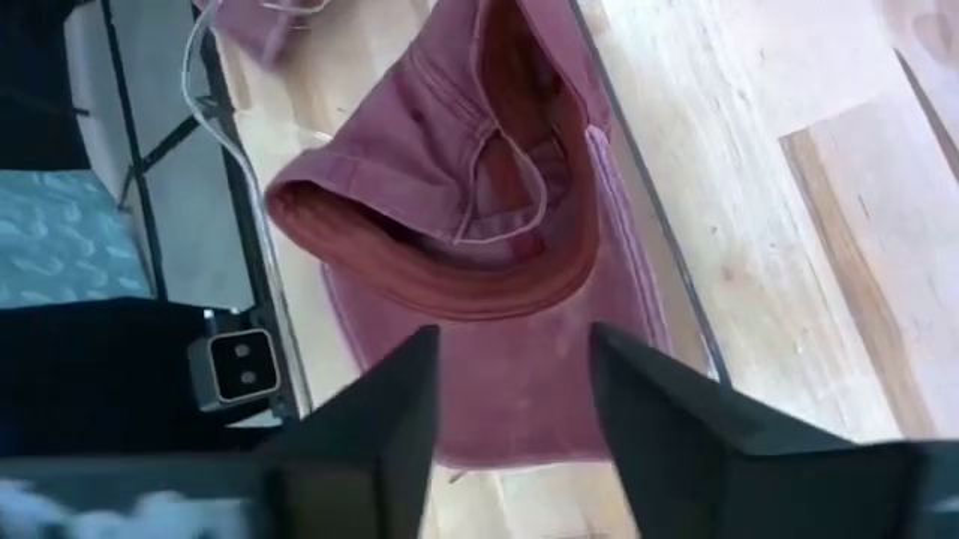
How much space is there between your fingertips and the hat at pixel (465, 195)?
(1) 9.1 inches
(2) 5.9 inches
(2)
